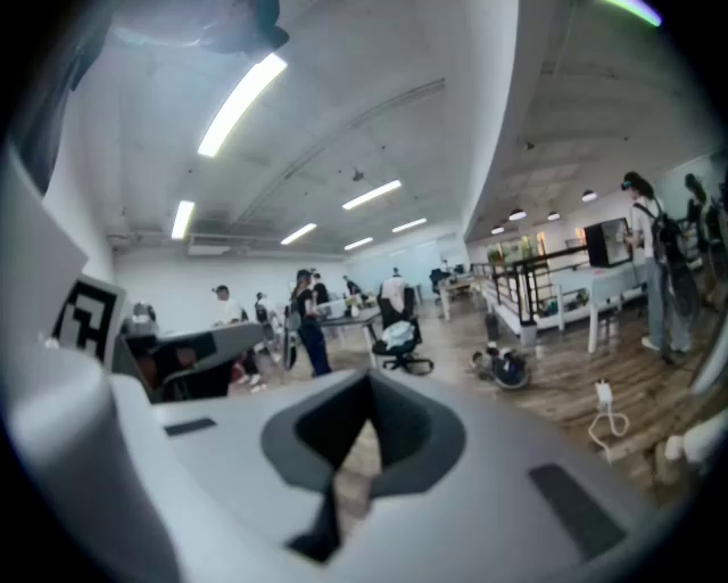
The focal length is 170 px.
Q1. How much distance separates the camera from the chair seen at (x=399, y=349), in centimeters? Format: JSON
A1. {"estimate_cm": 167.1}

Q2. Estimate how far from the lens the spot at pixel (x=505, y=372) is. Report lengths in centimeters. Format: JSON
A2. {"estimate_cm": 118.3}

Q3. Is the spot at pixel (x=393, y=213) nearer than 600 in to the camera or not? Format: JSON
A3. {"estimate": true}

